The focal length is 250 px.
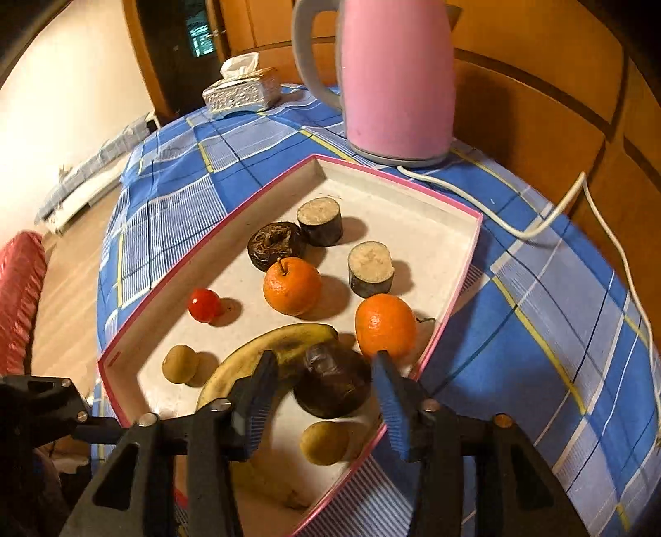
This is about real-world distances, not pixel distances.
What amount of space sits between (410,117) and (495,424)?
0.928 feet

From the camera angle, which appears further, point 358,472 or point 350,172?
point 350,172

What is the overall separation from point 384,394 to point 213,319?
5.77 inches

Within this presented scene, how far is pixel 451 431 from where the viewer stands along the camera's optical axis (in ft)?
0.199

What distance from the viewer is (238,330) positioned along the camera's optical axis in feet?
0.587

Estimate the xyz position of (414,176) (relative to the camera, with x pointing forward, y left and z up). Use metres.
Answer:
(0.256, -0.102, 0.128)

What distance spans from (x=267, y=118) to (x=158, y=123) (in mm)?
1882

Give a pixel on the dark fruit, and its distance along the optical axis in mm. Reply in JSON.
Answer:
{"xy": [333, 382], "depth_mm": 124}

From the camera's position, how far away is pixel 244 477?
11.1 centimetres

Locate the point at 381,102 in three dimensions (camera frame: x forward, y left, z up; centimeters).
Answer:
(21.7, -6.2, 20.2)

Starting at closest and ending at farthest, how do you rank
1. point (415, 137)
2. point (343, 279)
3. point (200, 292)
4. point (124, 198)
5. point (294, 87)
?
point (200, 292) → point (343, 279) → point (415, 137) → point (124, 198) → point (294, 87)

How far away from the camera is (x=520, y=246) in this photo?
200 millimetres

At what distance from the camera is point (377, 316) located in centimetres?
13.6

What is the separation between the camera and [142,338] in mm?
173

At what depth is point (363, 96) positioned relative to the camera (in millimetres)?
223

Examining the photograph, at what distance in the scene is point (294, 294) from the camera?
0.512 ft

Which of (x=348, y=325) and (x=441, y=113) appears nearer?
(x=348, y=325)

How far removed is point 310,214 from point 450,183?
180 millimetres

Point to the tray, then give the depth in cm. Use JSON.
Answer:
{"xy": [463, 269], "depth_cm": 15.8}
